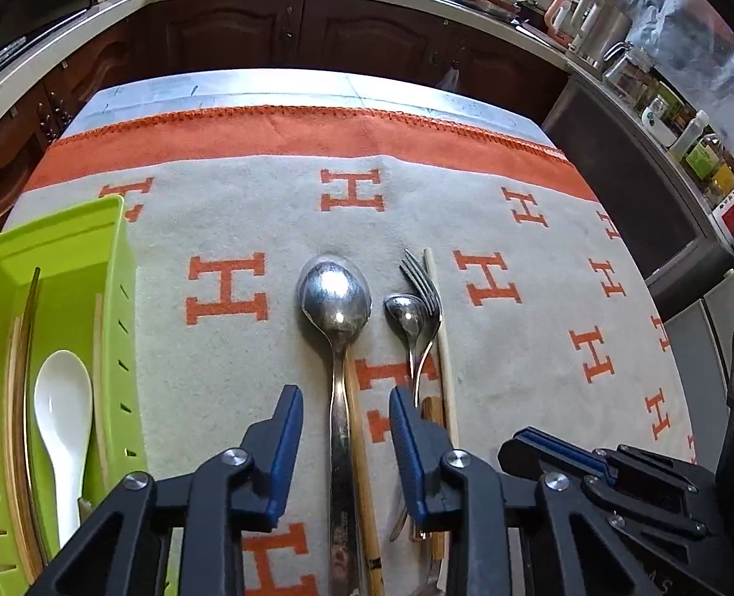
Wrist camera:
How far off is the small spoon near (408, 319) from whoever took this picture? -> 185 millimeters
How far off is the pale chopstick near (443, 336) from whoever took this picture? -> 187 millimeters
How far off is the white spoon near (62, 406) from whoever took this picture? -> 106 millimeters
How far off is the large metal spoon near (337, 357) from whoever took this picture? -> 162 millimeters
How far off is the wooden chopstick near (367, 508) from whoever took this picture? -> 129 millimeters
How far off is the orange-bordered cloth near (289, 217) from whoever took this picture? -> 207 millimeters
